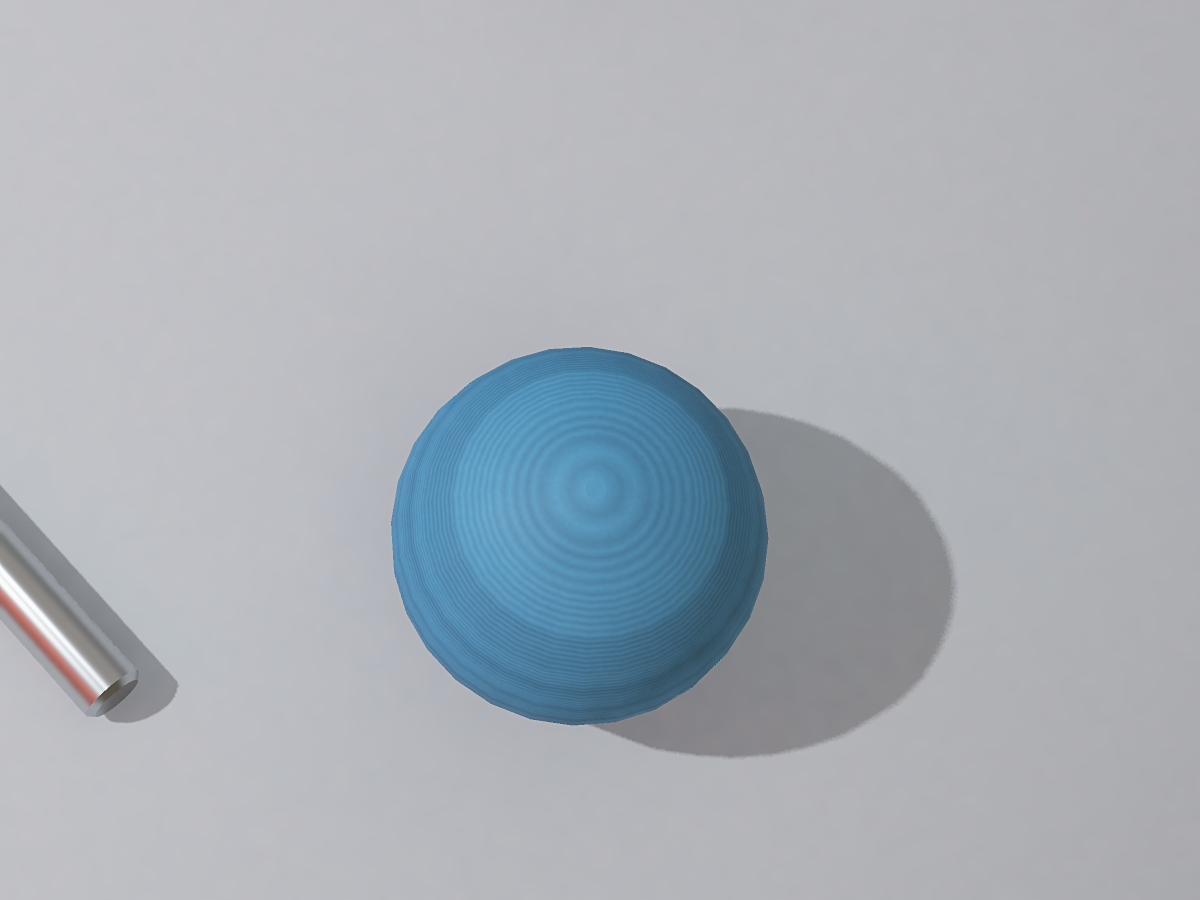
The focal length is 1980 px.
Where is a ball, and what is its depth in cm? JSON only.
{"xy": [579, 536], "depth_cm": 27.1}
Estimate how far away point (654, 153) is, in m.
0.348
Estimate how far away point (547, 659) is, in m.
0.276
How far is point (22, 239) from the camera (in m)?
0.333
